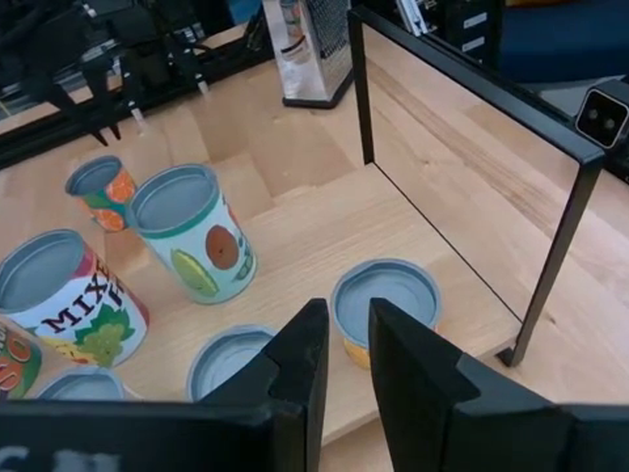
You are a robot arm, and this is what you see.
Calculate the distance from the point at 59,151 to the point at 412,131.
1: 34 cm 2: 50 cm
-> 2: 50 cm
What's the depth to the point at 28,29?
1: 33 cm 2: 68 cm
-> 1: 33 cm
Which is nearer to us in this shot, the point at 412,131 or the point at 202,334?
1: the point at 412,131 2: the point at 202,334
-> 2: the point at 202,334
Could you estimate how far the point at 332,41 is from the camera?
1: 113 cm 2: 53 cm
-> 2: 53 cm
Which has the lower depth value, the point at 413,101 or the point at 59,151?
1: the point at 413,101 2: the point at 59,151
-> 1: the point at 413,101
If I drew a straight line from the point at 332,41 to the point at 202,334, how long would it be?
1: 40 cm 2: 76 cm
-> 1: 40 cm
